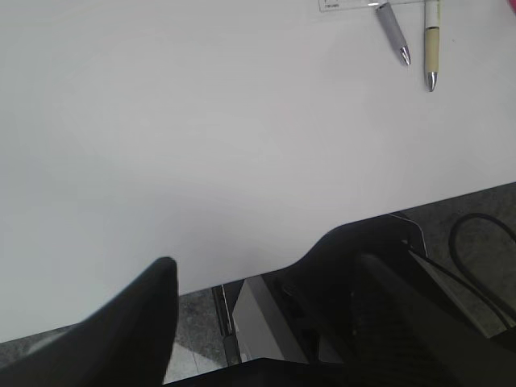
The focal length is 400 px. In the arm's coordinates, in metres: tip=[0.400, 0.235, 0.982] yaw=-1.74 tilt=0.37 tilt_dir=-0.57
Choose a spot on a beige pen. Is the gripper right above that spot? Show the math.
Beige pen: pixel (430, 62)
Going straight down, the gripper lands at: (223, 210)
Error right in the picture ≈ 0.180 m
Error up in the picture ≈ 0.129 m
Picture right, in the arm's axes = (cos(yaw), sin(yaw)) = (cos(-1.74), sin(-1.74)) = (-0.168, -0.986)
Picture up, in the arm's axes = (-sin(yaw), cos(yaw)) = (0.986, -0.168)
Move = error right × picture right + error up × picture up = 0.180 × (-0.168, -0.986) + 0.129 × (0.986, -0.168) = (0.097, -0.199) m
New position = tip + move = (0.400, 0.235) + (0.097, -0.199) = (0.497, 0.036) m
Length of the move = √(0.097² + (-0.199)²) = 0.221 m
Lined up (within 0.02 m)? 0.221 ≥ 0.02, so no
